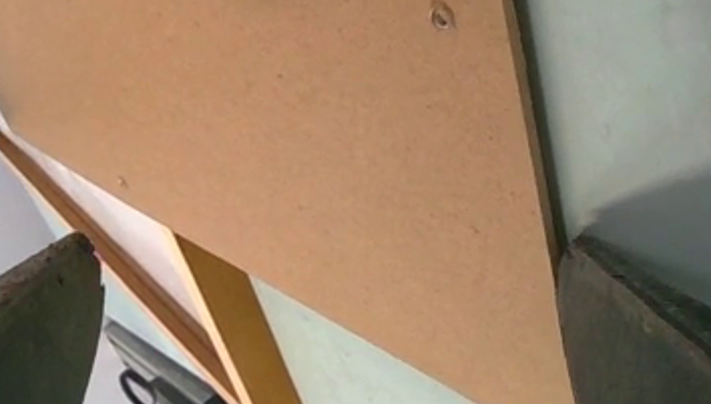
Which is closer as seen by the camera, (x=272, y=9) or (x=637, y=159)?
(x=637, y=159)

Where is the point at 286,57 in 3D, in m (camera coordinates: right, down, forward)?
(-0.014, -0.030, 0.176)

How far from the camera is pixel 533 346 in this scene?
17.2 centimetres

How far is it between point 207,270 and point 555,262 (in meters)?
0.194

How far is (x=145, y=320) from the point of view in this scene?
0.663 m

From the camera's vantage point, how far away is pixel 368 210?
7.37 inches

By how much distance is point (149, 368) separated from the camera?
2.374 feet

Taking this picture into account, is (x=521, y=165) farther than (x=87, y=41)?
No

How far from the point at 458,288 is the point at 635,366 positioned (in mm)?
68

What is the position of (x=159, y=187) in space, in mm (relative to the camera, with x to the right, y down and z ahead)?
(-66, -5, 291)

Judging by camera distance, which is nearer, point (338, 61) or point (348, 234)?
point (338, 61)

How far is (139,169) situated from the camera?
30.0 cm

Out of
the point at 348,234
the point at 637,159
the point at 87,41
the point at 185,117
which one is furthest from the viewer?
the point at 87,41

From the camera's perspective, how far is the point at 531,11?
0.125 metres

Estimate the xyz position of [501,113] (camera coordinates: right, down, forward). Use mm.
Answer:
(23, -14, 138)

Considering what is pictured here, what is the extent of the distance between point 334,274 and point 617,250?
9.2 cm

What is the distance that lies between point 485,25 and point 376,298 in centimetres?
9.5

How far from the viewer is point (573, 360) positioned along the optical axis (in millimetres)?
142

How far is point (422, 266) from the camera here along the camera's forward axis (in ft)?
0.601

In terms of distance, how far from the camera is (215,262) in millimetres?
326

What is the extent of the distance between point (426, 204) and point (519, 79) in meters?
0.043

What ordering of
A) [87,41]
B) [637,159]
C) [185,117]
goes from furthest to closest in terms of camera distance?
[87,41]
[185,117]
[637,159]
